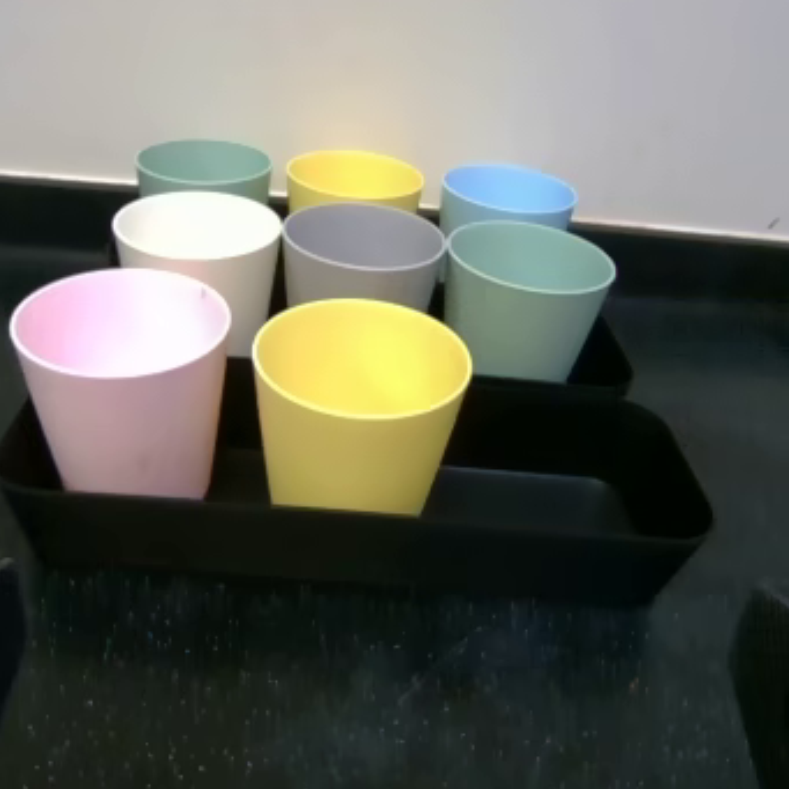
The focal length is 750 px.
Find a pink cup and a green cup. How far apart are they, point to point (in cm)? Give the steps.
Pink cup: pixel (116, 327), depth ≈ 29.4 cm
Green cup: pixel (188, 163), depth ≈ 41.4 cm
Offset across the image ≈ 10.0 cm
Depth offset = 41.4 - 29.4 = 12.0 cm
Total distance = √(offset across the image² + depth offset²) = √(10.0² + 12.0²) = 15.6 cm
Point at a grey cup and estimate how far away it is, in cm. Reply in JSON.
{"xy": [352, 269], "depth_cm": 31.9}
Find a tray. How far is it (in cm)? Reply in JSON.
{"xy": [570, 510], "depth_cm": 33.1}
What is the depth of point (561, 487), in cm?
34.3
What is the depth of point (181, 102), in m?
0.44
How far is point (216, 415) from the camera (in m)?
0.29
